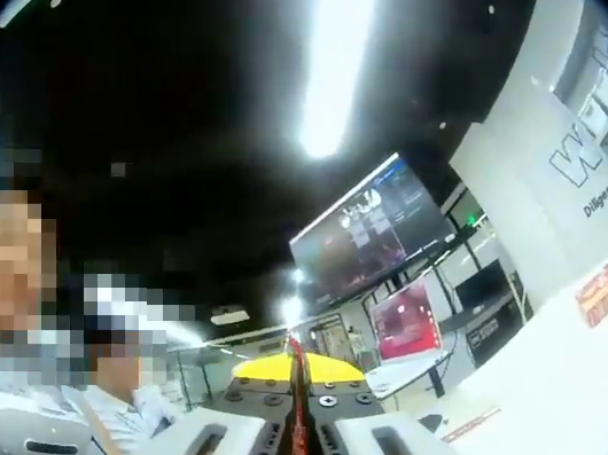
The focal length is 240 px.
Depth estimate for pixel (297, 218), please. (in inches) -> approximately 117.8 inches
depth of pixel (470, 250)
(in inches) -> approximately 130.1 inches
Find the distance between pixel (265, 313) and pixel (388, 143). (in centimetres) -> approximately 399.0 centimetres
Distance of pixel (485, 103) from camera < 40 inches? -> no
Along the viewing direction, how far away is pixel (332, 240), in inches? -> approximately 36.5 inches
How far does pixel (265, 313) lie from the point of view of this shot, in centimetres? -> approximately 479.3 centimetres
